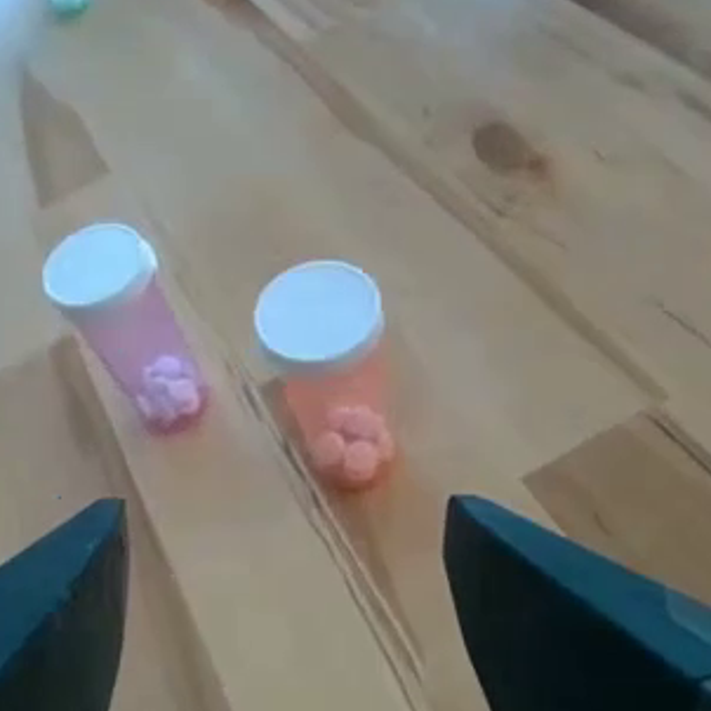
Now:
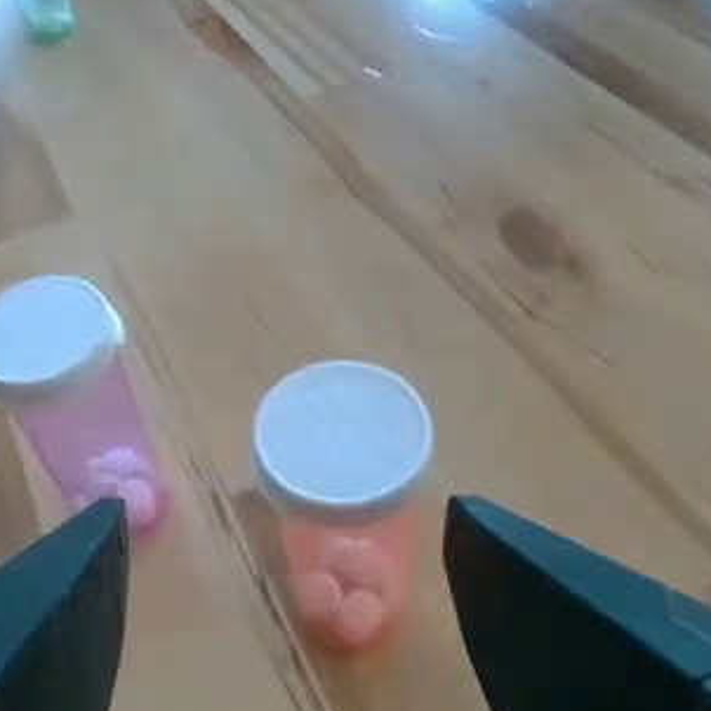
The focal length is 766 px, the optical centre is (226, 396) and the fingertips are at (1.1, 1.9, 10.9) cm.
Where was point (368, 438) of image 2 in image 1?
[335, 313]
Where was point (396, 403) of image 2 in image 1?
[357, 286]
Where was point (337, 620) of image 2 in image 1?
[344, 465]
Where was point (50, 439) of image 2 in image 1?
[110, 350]
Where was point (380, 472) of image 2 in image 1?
[348, 337]
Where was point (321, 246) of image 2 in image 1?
[319, 174]
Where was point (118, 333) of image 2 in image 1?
[153, 262]
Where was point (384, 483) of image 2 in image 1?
[350, 343]
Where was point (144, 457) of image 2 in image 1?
[187, 363]
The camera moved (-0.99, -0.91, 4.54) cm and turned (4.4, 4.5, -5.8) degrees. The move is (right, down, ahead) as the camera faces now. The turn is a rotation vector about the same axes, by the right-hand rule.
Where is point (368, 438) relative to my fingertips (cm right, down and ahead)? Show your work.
In image 1: (335, 313)
Lens distortion: small
With the camera's turn undone = (335, 313) rotated by (-4.4, -4.5, 5.8) degrees = (279, 381)
Shift in x = 279 - 368 = -89 px
Pixels from centre = 279 - 226 = 53 px
Depth = (focal length * move right - pixels from centre * move ahead) / shift = (766 * (-0.99) - 53 * 4.54) / (-89) = (-758.34 - 240.62) / (-89) = -998.96 / (-89) = 11.2 cm
Right of the camera = (x - centre x) * depth / focal length = (368 - 226) * 11.2 / 766 = 2.1 cm
Down from the camera = (y - centre y) * depth / focal length = (438 - 396) * 11.2 / 766 = 0.6 cm
From the fingertips = (right, down, depth) - fingertips = (2.1, 0.6, 11.2) - (1.1, 1.9, 10.9) = (1.0, -1.3, 0.3) cm
Would closing now pinch that exact spot? maybe
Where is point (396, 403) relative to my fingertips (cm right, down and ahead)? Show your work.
In image 1: (357, 286)
Lens distortion: small
With the camera's turn undone = (357, 286) rotated by (-4.4, -4.5, 5.8) degrees = (302, 357)
Shift in x = 302 - 396 = -94 px
Pixels from centre = 302 - 226 = 76 px
Depth = (focal length * move right - pixels from centre * move ahead) / shift = (766 * (-0.99) - 76 * 4.54) / (-94) = (-758.34 - 345.04) / (-94) = -1103.38 / (-94) = 11.7 cm
Right of the camera = (x - centre x) * depth / focal length = (396 - 226) * 11.7 / 766 = 2.6 cm
Down from the camera = (y - centre y) * depth / focal length = (403 - 396) * 11.7 / 766 = 0.1 cm
From the fingertips = (right, down, depth) - fingertips = (2.6, 0.1, 11.7) - (1.1, 1.9, 10.9) = (1.5, -1.8, 0.8) cm
Would closing now pinch that exact spot? maybe
